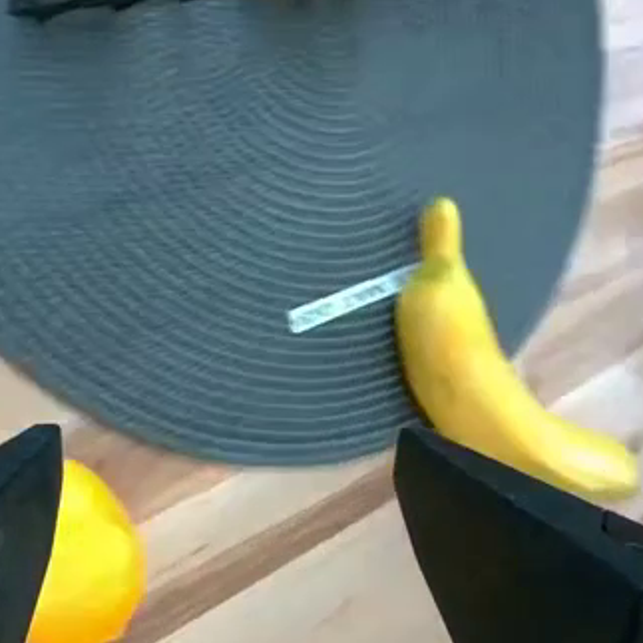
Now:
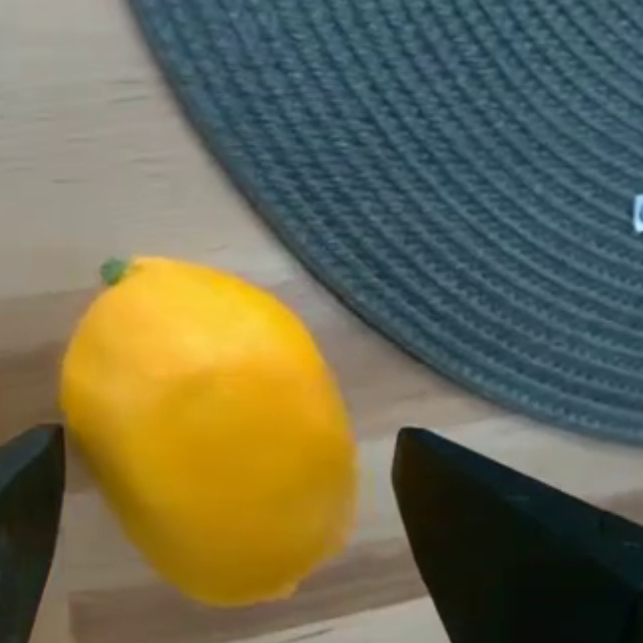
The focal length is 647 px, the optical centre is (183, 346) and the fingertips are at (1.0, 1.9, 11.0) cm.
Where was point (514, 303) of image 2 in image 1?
[231, 399]
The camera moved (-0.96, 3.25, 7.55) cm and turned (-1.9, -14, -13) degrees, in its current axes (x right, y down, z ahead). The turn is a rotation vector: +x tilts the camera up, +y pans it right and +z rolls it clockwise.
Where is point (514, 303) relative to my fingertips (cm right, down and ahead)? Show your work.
In image 1: (231, 399)
Lens distortion: small
Corrected for the turn = (231, 399) rotated by (1.9, 14, 13) degrees = (383, 408)
Disparity in x = 383 − 514 = -131 px
Pixels from centre = 383 − 183 = 200 px
Depth = (focal length × move right − pixels from centre × move ahead) ÷ disparity = (647 × (-0.96) − 200 × 7.55) ÷ (-131) = (-621.12 − 1510) ÷ (-131) = -2131.12 ÷ (-131) = 16.3 cm
Right of the camera = (x − centre x) × depth ÷ focal length = (514 − 183) × 16.3 ÷ 647 = 8.3 cm
Down from the camera = (y − centre y) × depth ÷ focal length = (303 − 346) × 16.3 ÷ 647 = -1.1 cm
Offset = (right, down, depth) − fingertips = (8.3, -1.1, 16.3) − (1.0, 1.9, 11.0) = (7.3, -3.0, 5.3) cm
Between the fingers? no
